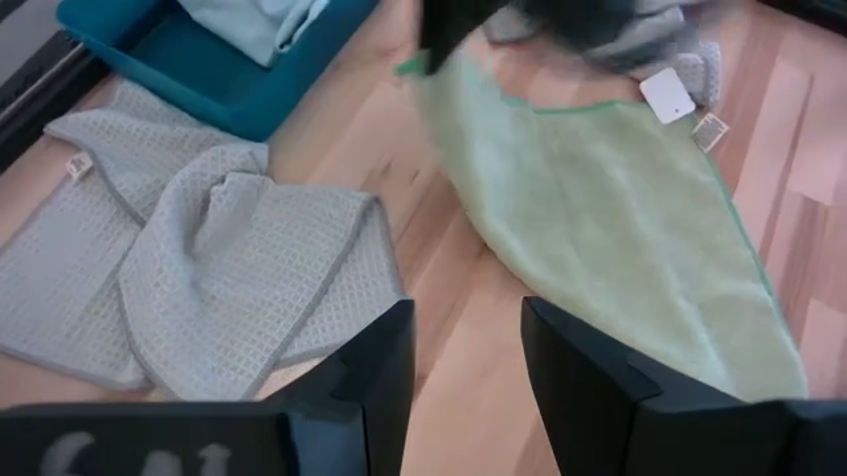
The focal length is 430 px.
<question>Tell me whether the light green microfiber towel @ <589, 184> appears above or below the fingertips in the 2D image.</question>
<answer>above</answer>
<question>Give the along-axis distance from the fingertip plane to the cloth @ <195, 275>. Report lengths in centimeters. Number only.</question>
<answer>20.2</answer>
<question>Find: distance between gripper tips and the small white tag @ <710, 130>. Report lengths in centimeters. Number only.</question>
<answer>43.8</answer>
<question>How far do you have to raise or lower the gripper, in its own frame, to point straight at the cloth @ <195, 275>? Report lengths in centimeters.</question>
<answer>down by 8.0</answer>
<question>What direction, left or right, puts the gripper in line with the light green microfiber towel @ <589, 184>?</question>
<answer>right</answer>
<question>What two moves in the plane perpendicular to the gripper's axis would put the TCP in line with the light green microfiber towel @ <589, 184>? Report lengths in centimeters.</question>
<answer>right by 13.9, down by 2.9</answer>
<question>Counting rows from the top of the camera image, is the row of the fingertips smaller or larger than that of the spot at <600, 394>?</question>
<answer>smaller</answer>
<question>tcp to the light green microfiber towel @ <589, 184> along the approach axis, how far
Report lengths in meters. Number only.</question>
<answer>0.295</answer>
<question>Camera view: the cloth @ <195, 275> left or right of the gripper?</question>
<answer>left</answer>
